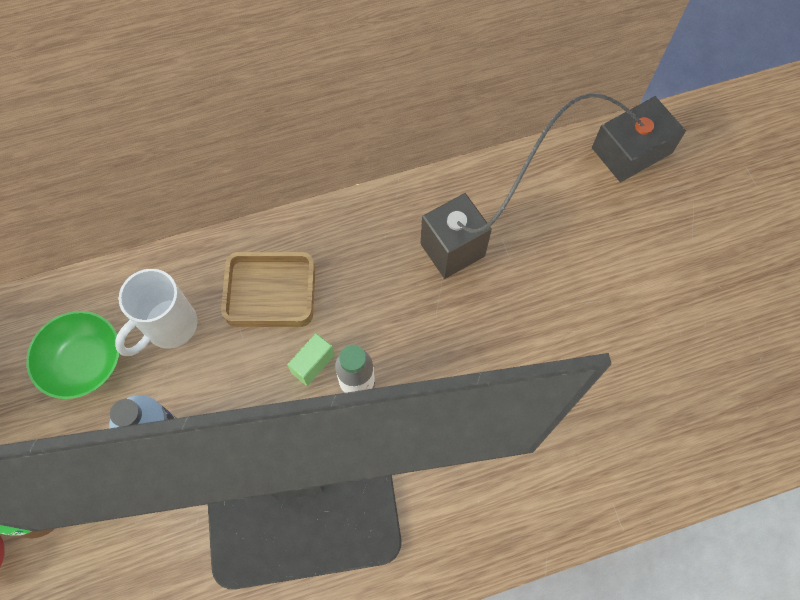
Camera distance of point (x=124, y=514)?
Close to 75.2 cm.
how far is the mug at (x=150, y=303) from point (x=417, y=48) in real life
About 63.1 cm.
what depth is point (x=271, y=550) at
I'd estimate 86.8 cm.
